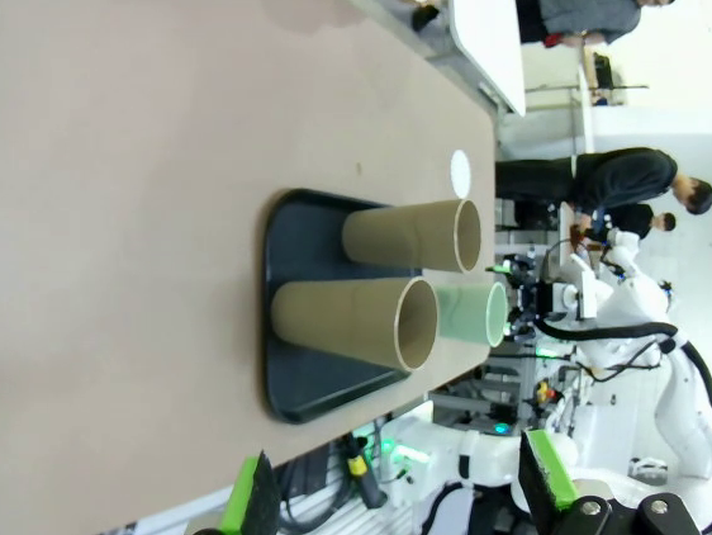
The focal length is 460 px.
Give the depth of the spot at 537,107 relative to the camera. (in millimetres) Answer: About 3437 millimetres
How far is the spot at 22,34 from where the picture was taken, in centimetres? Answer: About 24.4 centimetres
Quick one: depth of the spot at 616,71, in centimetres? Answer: About 302.1 centimetres
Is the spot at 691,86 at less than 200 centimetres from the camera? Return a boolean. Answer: False
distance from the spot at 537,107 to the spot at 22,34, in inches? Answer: About 150.1 inches
